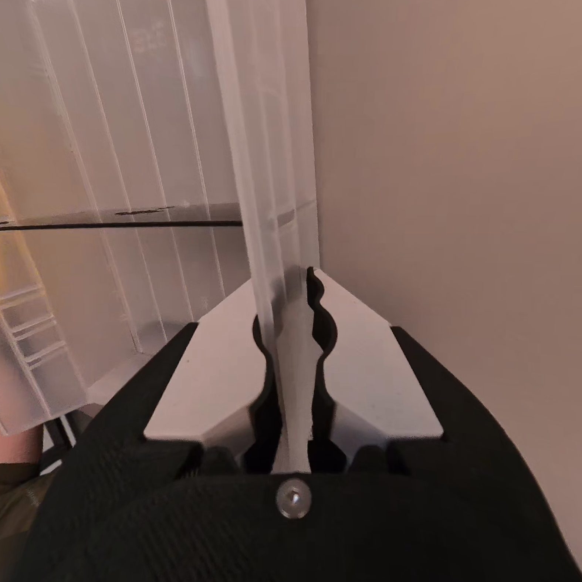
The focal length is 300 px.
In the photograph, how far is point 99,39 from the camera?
0.547 feet

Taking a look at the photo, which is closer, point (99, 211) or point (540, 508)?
point (540, 508)

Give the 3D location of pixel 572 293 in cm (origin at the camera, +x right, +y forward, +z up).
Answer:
(12.6, 12.9, -0.1)

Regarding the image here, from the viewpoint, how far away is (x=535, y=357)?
14.5 centimetres

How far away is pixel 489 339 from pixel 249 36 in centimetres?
16.5

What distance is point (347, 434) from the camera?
0.069m

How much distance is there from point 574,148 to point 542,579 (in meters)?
0.144

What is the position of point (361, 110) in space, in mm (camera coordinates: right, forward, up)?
(36, 148, 90)

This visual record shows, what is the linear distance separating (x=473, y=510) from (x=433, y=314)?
0.127 m

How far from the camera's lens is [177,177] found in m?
0.182

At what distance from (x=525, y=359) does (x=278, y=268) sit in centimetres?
13.7

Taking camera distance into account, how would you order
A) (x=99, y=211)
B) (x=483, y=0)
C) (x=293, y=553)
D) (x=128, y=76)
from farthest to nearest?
(x=99, y=211) > (x=128, y=76) > (x=483, y=0) > (x=293, y=553)

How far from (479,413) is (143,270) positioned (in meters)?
0.224

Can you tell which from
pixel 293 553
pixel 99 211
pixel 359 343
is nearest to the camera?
pixel 293 553

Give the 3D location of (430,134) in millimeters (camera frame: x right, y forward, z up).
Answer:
(65, 137, 73)

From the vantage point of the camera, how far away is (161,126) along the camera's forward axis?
0.573ft

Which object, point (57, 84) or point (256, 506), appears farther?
point (57, 84)

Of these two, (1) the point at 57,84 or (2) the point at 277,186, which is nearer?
(2) the point at 277,186

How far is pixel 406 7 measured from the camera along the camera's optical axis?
0.126 meters

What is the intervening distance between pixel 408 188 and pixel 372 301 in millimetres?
66

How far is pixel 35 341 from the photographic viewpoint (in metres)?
0.217

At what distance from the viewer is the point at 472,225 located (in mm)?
141

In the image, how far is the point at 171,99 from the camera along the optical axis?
167mm
